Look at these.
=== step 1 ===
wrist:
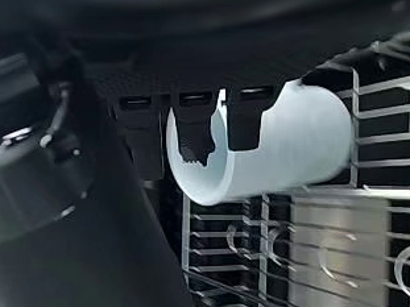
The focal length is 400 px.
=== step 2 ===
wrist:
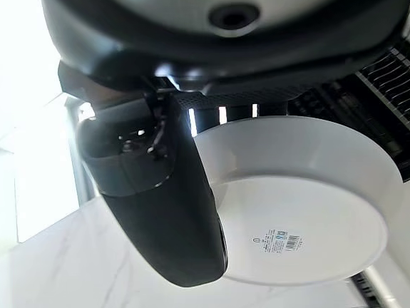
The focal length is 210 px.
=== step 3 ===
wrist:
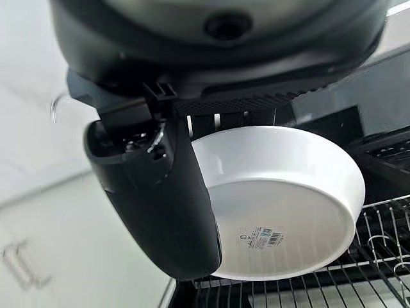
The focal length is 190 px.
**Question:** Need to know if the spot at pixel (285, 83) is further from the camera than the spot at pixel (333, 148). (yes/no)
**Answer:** No.

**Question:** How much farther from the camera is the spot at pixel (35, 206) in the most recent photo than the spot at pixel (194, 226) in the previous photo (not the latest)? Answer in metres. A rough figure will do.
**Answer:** 0.36 m.

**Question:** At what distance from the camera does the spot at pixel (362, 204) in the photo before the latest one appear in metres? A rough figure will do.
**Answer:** About 0.12 m.

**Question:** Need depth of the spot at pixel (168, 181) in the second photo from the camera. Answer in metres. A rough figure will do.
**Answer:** About 0.06 m.

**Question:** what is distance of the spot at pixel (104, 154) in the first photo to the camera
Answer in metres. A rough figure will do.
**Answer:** About 0.06 m.

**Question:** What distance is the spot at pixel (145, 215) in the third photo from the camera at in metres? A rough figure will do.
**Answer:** About 0.06 m.

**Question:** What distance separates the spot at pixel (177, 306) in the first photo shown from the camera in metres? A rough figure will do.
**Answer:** About 0.07 m.

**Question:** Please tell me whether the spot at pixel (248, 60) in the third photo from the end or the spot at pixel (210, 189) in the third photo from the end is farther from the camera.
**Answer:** The spot at pixel (210, 189) in the third photo from the end.

